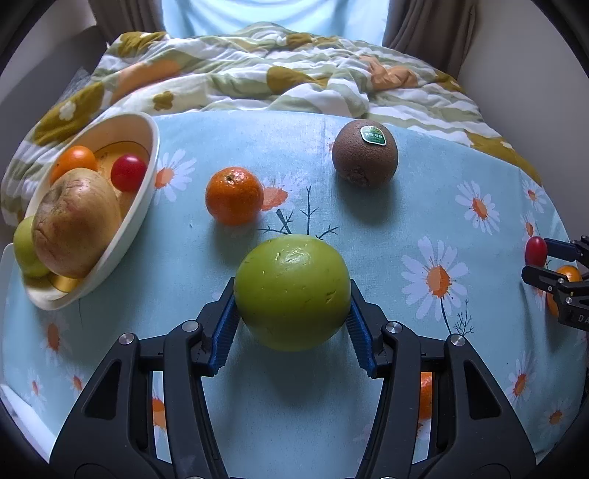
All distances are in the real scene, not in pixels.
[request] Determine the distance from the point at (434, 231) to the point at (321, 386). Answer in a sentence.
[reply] A string stretched from the point at (434, 231) to the point at (321, 386) would measure 5.3in.
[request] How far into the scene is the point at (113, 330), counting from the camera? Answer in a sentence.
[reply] The distance between the camera and the point at (113, 330) comes out to 4.3in.
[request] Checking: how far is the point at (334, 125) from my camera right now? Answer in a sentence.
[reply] The distance from the camera to the point at (334, 125) is 7.9in.
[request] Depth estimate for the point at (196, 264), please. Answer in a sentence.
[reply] The point at (196, 264) has a depth from the camera of 5.4in.
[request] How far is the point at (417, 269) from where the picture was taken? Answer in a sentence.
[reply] The z-distance from the camera to the point at (417, 269) is 5.4in.
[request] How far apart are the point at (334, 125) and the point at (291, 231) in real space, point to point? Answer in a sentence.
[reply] As the crow flies, the point at (334, 125) to the point at (291, 231) is 4.7in.
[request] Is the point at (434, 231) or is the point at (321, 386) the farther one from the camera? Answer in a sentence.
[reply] Of the point at (434, 231) and the point at (321, 386), the more remote from the camera is the point at (434, 231).
